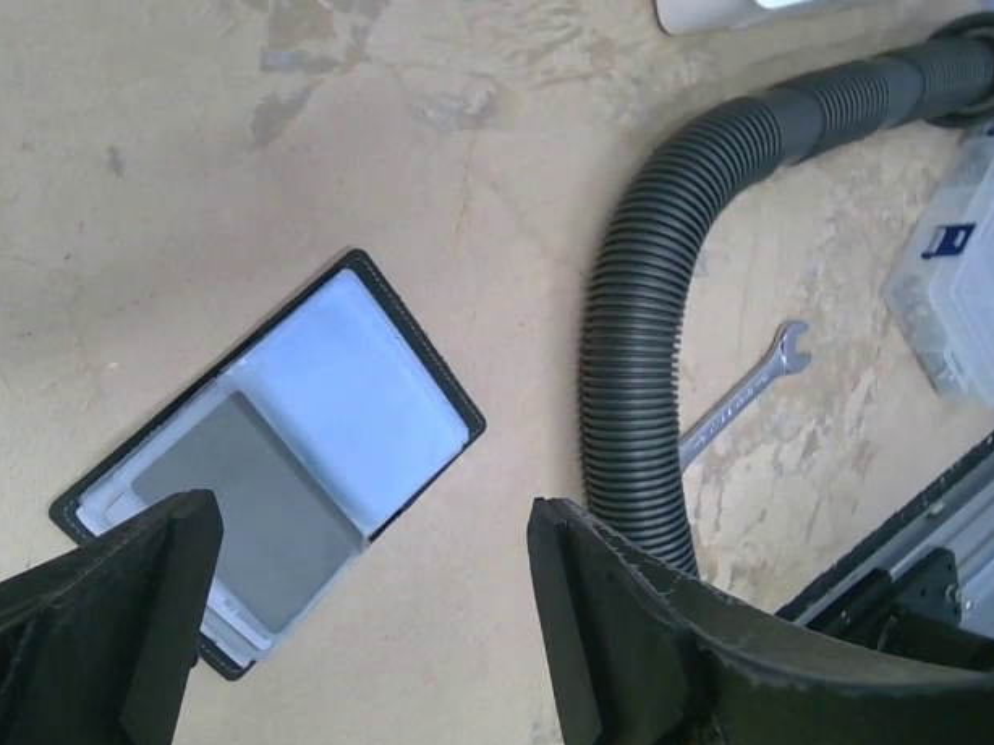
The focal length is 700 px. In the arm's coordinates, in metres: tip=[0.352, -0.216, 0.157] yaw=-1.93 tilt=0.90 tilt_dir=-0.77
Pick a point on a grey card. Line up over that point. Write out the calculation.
Grey card: at (253, 510)
Where the gripper would land: (227, 442)
Offset right in the image ~ 0.009 m
Offset up in the image ~ -0.028 m
Image right, in the arm's axes = (cos(yaw), sin(yaw)) = (cos(-1.93), sin(-1.93)) = (-0.352, -0.936)
Image up, in the arm's axes = (-sin(yaw), cos(yaw)) = (0.936, -0.352)
Move = offset right * image right + offset up * image up = 0.009 * (-0.352, -0.936) + (-0.028) * (0.936, -0.352) = (-0.029, 0.001) m
Goal = tip + move = (0.352, -0.216) + (-0.029, 0.001) = (0.323, -0.215) m
Length of the move = sqrt((-0.029)**2 + 0.001**2) = 0.029 m
Lined up already (within 0.02 m)? 0.029 >= 0.02, so no
